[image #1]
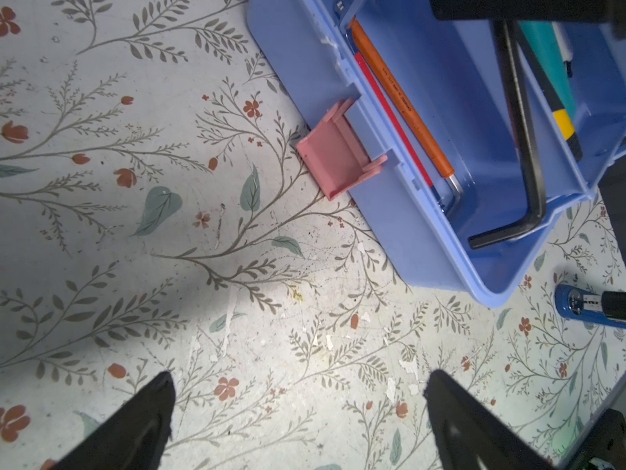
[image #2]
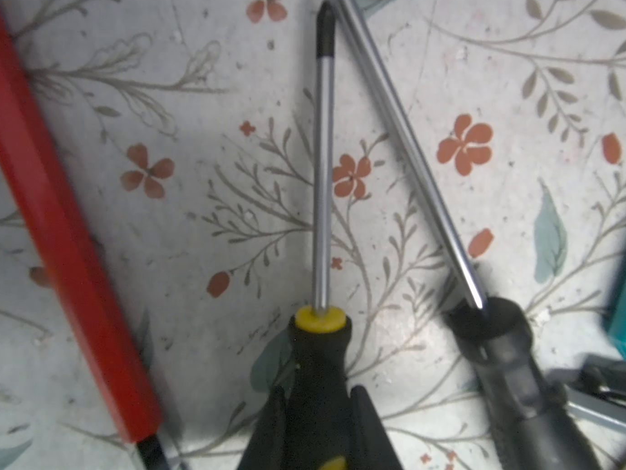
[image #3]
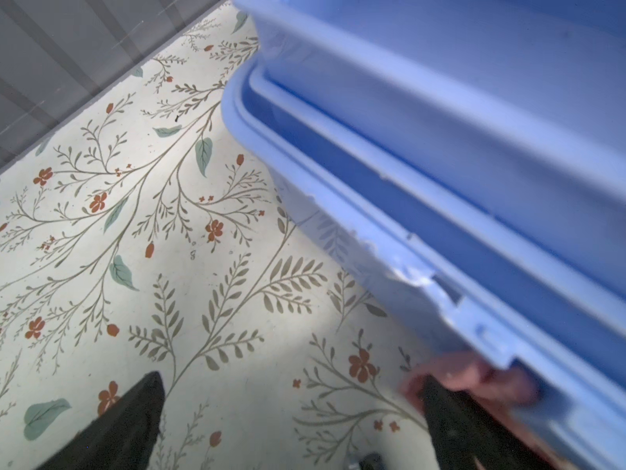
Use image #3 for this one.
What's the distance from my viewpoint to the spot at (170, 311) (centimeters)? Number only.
15.4
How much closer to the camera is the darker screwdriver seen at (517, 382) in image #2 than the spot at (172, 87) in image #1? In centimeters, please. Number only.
8.8
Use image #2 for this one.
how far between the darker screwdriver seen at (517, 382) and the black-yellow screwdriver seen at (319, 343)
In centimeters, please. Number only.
5.7
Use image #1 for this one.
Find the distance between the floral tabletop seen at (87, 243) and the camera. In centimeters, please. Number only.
14.4
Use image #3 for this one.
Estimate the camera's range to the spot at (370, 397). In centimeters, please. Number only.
12.4
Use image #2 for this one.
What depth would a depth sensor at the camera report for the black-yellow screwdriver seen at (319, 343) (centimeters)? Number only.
8.2
